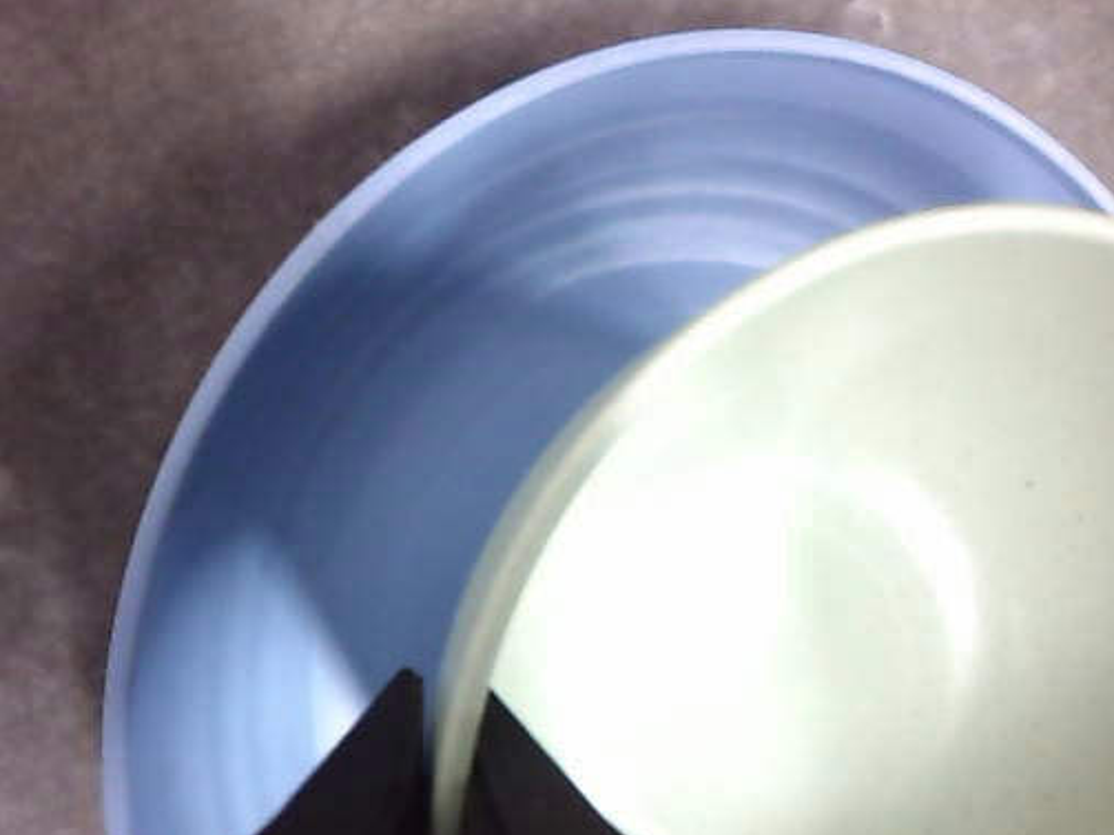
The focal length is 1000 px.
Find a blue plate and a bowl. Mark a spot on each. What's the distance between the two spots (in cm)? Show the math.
Blue plate: at (370, 413), depth: about 15.5 cm
Bowl: at (800, 599), depth: about 15.0 cm
Offset across the image: about 7.0 cm
Depth offset = 15.5 - 15.0 = 0.5 cm
Distance = sqrt(offset across the image^2 + depth offset^2) = sqrt(7.0^2 + 0.5^2) = 7.0 cm
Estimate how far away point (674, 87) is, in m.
0.149
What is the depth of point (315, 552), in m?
0.153
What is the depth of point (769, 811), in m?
0.148
